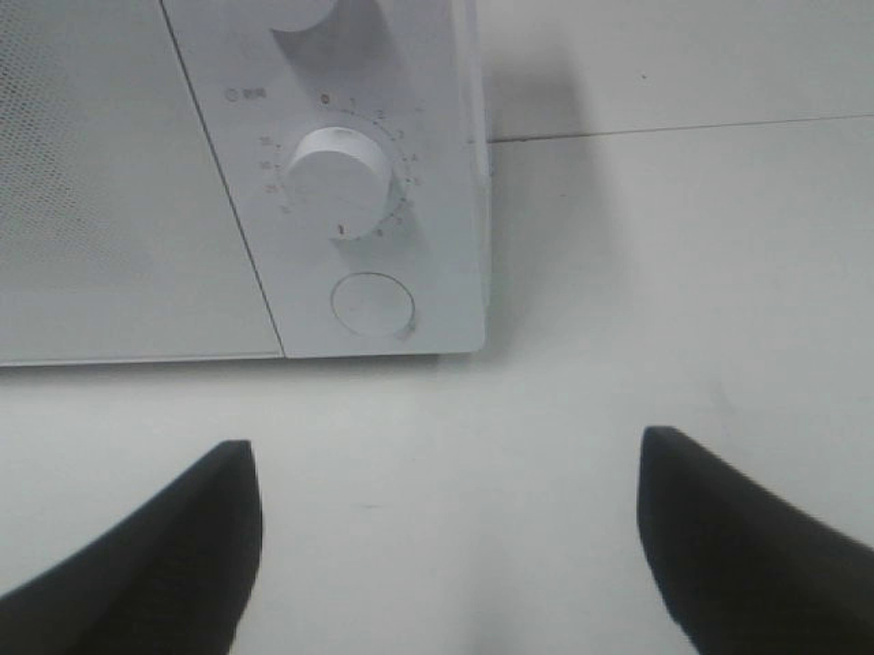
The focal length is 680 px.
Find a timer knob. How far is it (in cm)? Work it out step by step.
Pixel: (337, 171)
Endpoints: (329, 236), (347, 128)
Size in pixels = sqrt((347 - 329)**2 + (236 - 128)**2) = 109 px
True size ~ 3.9 cm
Depth = focal length * true size / size in pixels = 680 * 3.9 / 109 = 24.3 cm
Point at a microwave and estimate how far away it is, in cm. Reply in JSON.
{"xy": [241, 178], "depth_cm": 25.8}
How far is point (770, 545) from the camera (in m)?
0.082
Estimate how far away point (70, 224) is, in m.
0.280
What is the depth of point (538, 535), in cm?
25.1
